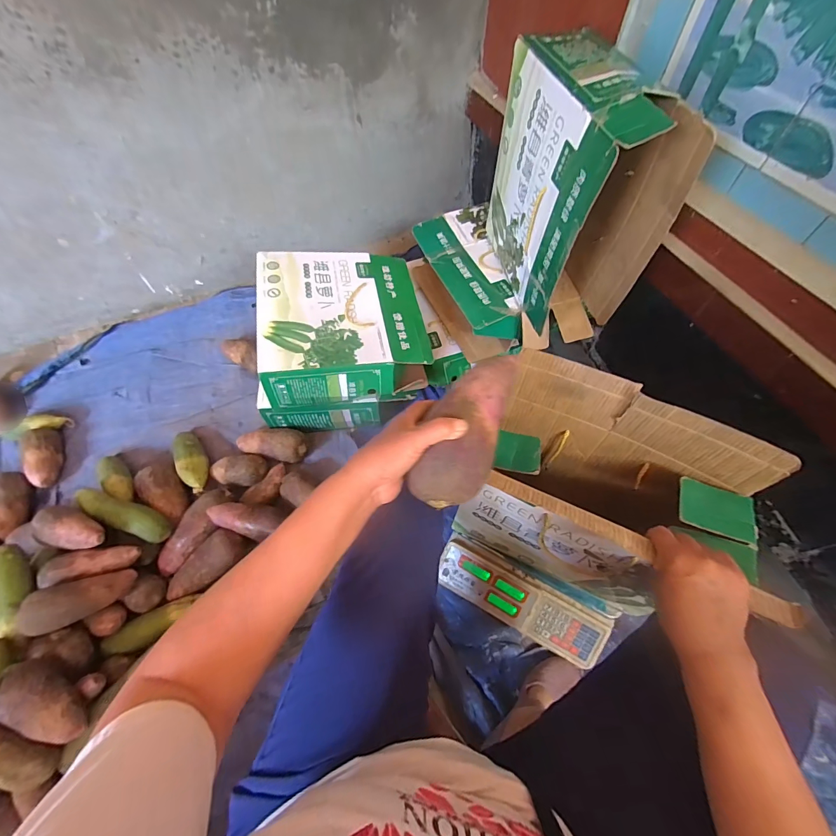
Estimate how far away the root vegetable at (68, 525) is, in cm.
74.9
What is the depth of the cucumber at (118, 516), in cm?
78.4
